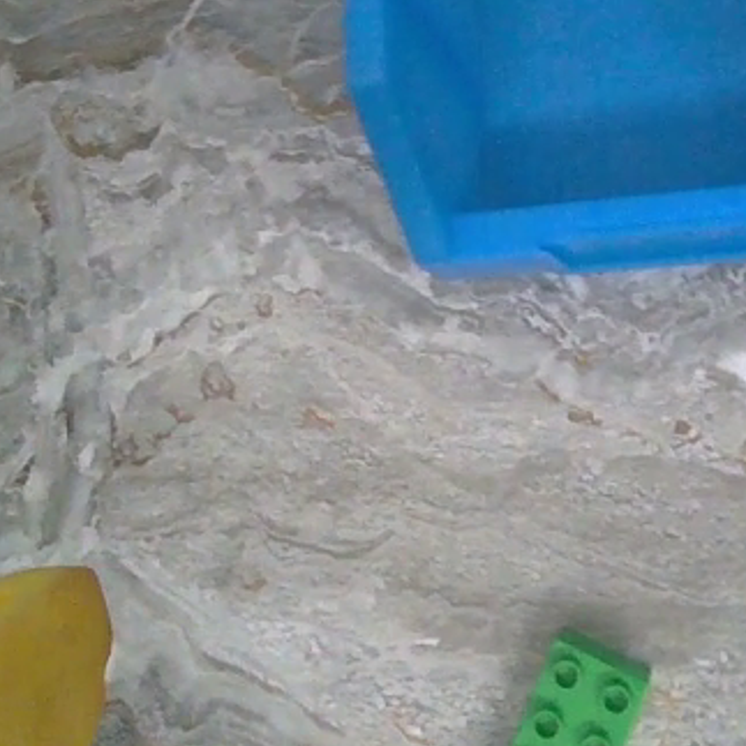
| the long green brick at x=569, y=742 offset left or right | Right 1.1 inches. |
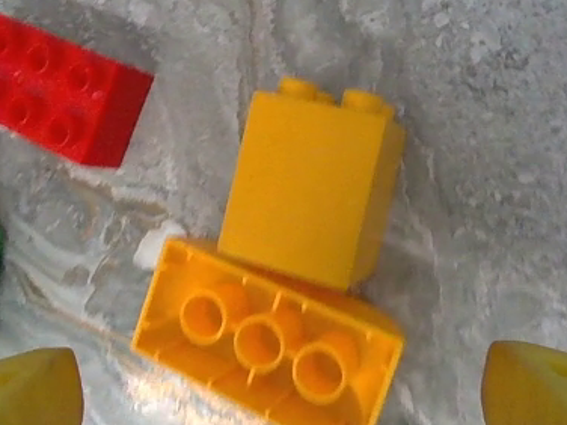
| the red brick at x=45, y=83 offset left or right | Left 2.7 inches. |
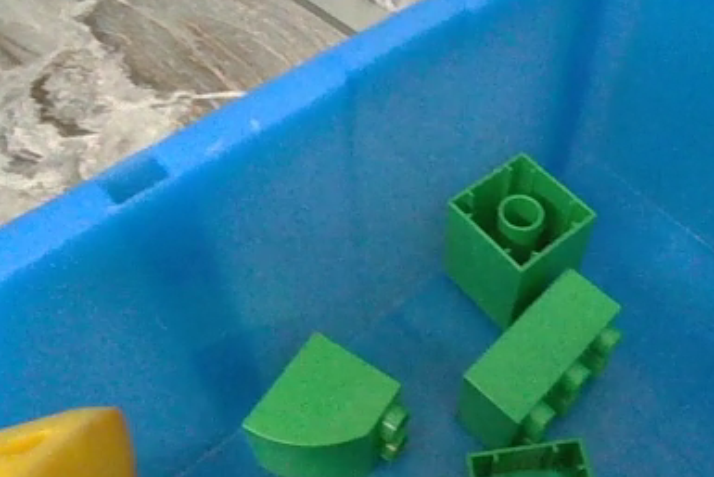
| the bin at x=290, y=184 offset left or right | Left 1.2 inches. |
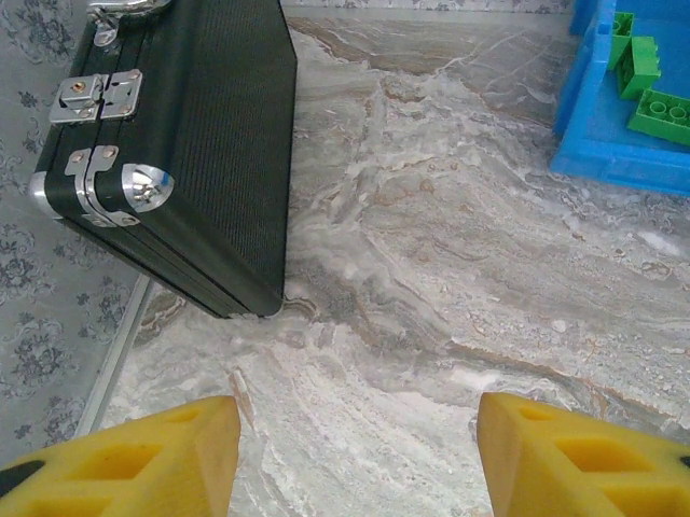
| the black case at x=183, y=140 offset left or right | Left 3.3 inches. |
